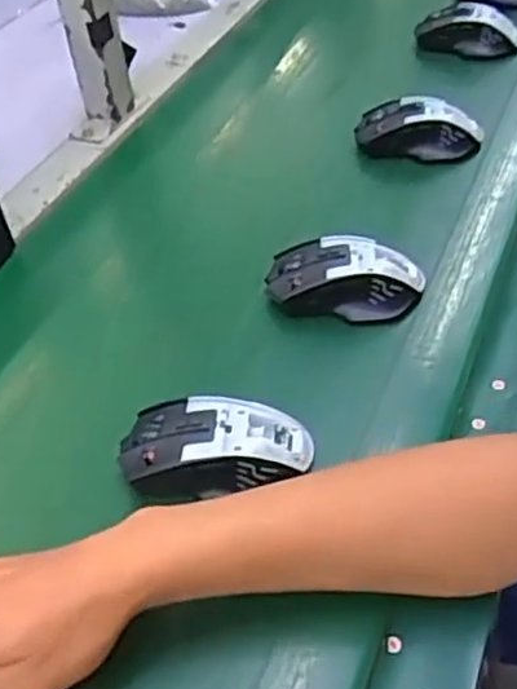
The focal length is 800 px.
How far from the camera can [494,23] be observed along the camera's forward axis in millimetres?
867

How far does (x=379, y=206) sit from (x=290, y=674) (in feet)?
1.456

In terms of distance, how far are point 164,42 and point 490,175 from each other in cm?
48.3

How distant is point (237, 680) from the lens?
1.341 feet

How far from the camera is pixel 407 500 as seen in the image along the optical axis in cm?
40.1

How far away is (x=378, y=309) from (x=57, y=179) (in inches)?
13.90

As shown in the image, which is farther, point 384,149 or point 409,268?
point 384,149

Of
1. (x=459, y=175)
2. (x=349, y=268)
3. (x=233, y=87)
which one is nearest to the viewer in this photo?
(x=349, y=268)

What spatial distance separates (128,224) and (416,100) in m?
0.289

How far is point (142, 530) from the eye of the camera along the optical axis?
15.89 inches

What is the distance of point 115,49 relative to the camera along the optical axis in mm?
770

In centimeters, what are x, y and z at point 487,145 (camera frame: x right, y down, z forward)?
(21.5, -18.7, 74.6)

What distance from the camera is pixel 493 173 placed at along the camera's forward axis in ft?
2.355

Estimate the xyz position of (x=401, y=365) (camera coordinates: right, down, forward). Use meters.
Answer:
(0.105, 0.015, 0.587)

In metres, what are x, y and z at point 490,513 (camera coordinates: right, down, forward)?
(0.116, 0.084, 0.395)

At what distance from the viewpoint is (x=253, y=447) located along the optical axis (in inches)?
18.93

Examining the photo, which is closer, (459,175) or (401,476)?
(401,476)

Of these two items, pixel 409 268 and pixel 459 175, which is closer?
pixel 409 268

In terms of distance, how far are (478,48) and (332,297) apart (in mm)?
447

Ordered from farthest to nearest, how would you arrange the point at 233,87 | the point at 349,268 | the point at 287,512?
the point at 233,87 → the point at 349,268 → the point at 287,512

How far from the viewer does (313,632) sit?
419 millimetres

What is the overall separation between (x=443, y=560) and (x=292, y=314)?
241 millimetres

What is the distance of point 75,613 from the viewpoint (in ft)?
1.248
